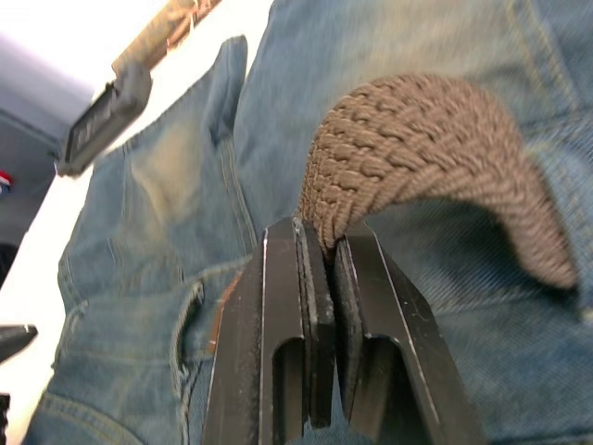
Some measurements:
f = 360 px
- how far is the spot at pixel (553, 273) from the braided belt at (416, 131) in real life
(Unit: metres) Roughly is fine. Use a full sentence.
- As the crow flies, the braided belt at (416, 131) to the spot at pixel (553, 273) is 0.07 metres.
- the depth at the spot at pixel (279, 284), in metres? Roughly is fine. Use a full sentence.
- Measured from the camera, the spot at pixel (279, 284) is 0.07 metres away.
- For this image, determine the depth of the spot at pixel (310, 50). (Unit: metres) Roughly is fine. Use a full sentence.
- Along the camera's viewing axis, the spot at pixel (310, 50) is 0.28 metres out.
